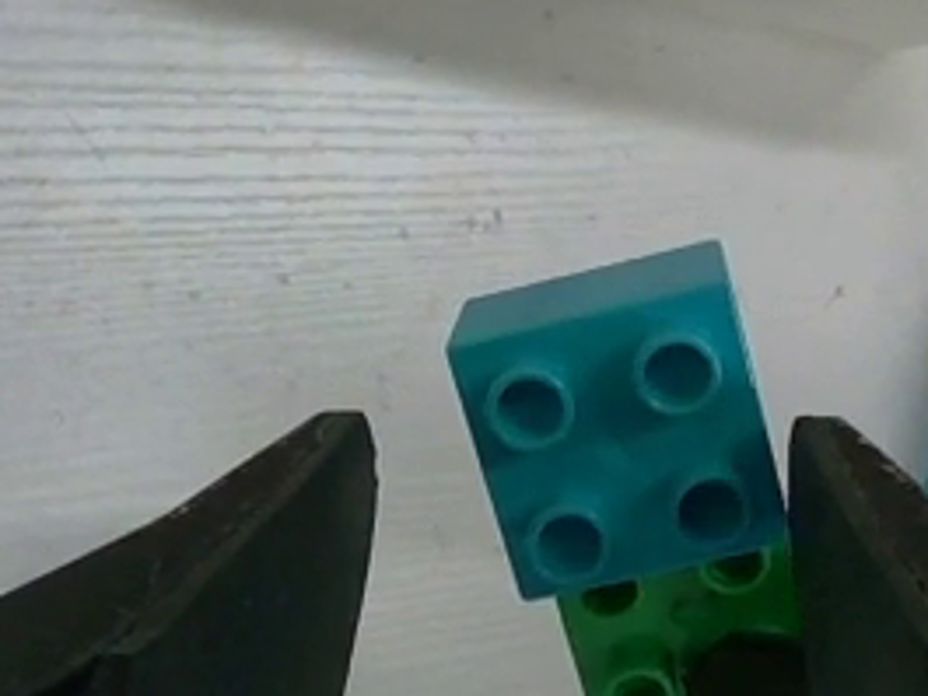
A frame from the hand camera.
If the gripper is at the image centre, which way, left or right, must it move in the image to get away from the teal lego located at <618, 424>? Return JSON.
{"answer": "left"}
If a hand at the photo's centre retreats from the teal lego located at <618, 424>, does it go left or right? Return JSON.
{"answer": "left"}
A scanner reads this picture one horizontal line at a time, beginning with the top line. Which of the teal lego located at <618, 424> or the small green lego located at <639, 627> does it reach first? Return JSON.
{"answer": "the teal lego"}
